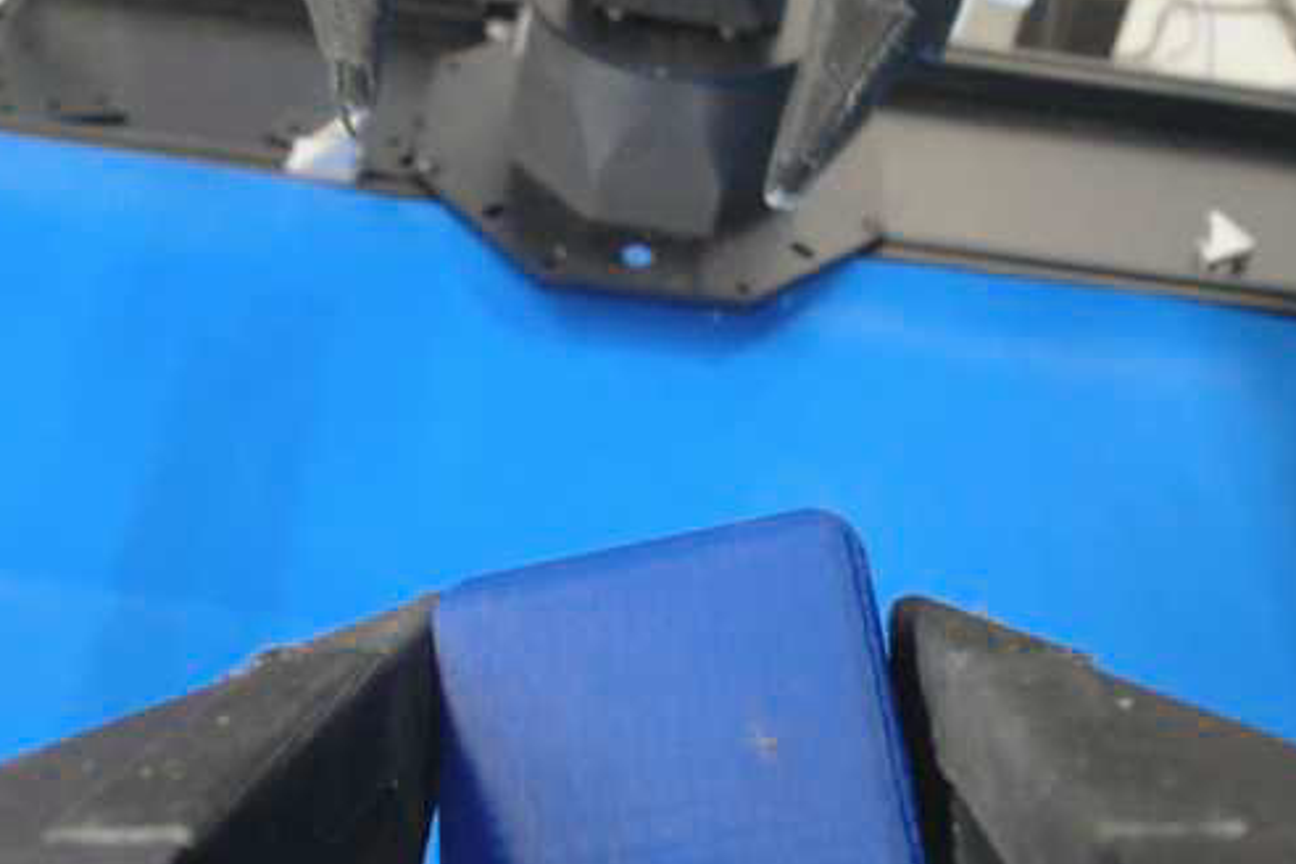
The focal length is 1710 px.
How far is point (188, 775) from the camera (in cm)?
10.1
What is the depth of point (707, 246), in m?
0.690
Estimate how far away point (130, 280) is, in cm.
65.3
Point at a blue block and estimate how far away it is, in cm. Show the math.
Position in the image: (680, 791)
Edge pixels: (440, 857), (905, 766)
Size in the image = √((905 − 440)² + (857 − 766)²) = 474 px
Real size ≈ 3.6 cm
Distance = focal length × real size / size in the image = 1710 × 3.6 / 474 = 13.0 cm
